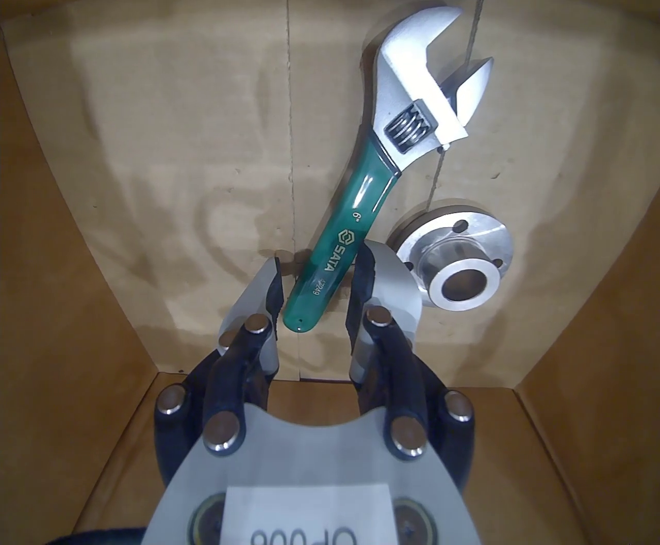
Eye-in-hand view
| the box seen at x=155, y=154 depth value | 4.1 in. |
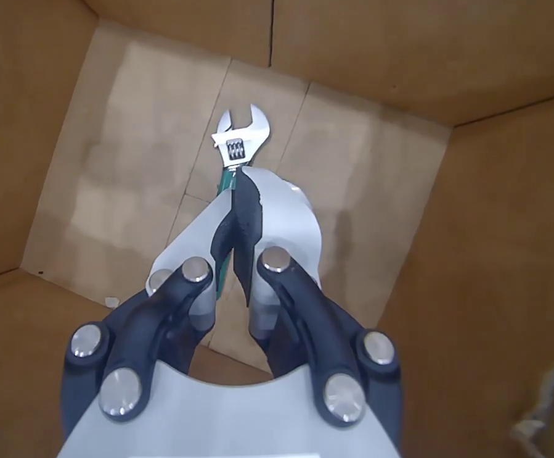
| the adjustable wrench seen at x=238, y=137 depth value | 8.4 in. |
